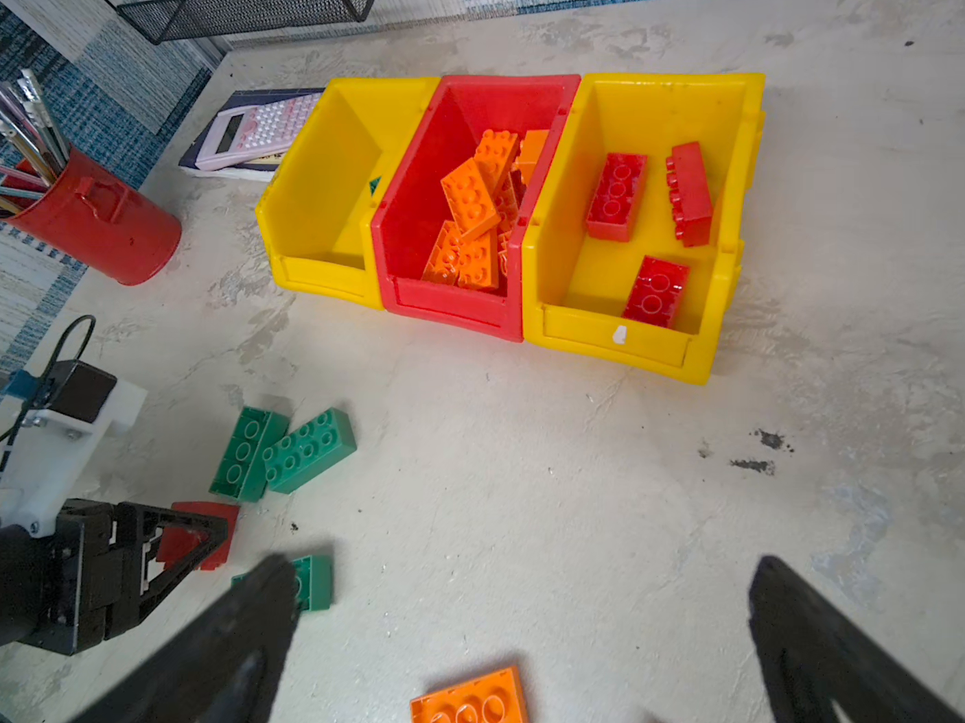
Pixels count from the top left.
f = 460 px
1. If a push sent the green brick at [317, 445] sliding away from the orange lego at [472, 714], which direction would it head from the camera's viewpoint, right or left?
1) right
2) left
2
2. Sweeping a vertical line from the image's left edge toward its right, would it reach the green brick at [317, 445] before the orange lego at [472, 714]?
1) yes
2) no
1
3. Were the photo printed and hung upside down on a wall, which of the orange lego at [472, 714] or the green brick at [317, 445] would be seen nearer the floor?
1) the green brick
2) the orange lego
1
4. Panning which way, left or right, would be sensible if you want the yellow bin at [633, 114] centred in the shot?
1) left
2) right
2
